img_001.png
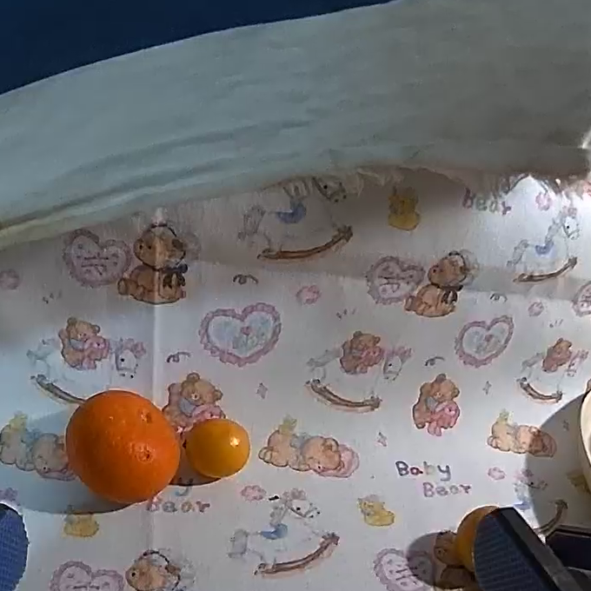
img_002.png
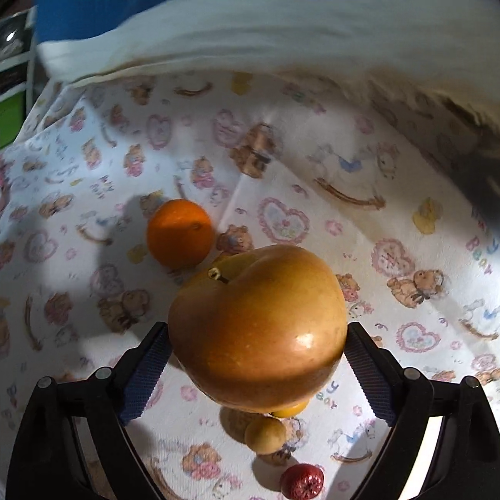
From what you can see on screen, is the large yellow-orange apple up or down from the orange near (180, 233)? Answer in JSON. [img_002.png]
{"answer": "down"}
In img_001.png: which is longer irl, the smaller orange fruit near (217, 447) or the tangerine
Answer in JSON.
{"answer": "tangerine"}
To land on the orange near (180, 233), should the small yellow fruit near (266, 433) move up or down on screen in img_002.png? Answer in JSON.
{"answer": "up"}
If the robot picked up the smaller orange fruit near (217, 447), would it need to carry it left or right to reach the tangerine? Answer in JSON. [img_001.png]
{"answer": "left"}
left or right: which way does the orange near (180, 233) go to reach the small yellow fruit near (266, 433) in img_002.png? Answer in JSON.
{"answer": "right"}
